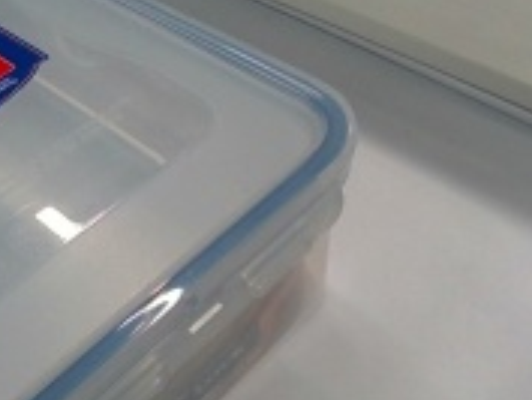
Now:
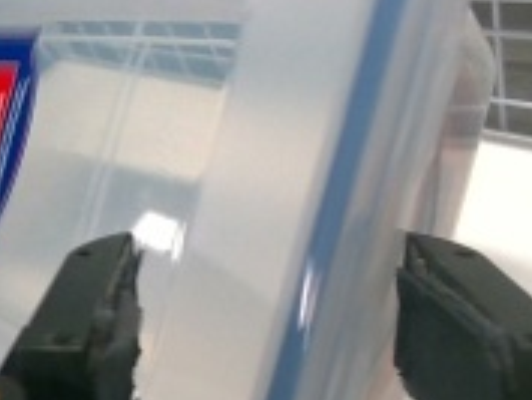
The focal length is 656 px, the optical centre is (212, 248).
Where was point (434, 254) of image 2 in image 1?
on the gripper
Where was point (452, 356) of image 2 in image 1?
on the gripper
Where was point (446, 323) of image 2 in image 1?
on the gripper
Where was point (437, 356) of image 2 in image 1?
on the gripper
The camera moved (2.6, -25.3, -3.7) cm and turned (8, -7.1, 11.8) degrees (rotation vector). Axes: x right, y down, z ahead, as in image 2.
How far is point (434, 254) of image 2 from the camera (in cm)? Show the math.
Same point in image 1: it moves with the camera, so can't triangulate
Estimated depth ≈ 9.7 cm
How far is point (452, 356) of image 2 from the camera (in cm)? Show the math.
Same point in image 1: it moves with the camera, so can't triangulate
Estimated depth ≈ 8.4 cm
